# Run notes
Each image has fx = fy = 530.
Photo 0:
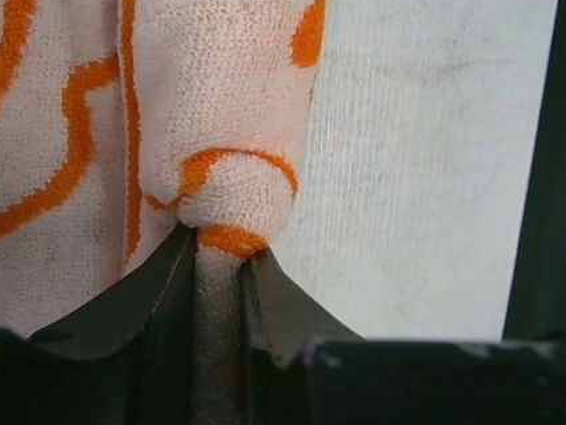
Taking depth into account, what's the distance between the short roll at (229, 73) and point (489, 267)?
0.24 m

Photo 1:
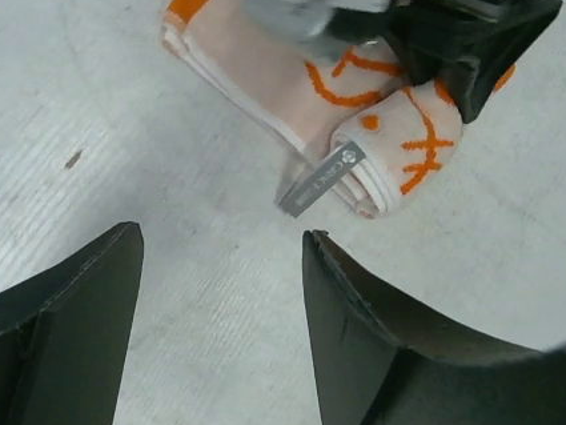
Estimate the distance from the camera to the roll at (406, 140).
0.29 m

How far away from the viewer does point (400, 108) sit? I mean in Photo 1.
0.30 m

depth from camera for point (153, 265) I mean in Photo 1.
0.29 m

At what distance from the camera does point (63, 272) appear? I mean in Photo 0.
0.14 m

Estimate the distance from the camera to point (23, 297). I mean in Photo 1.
0.09 m

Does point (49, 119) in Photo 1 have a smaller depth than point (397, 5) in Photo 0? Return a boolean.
false

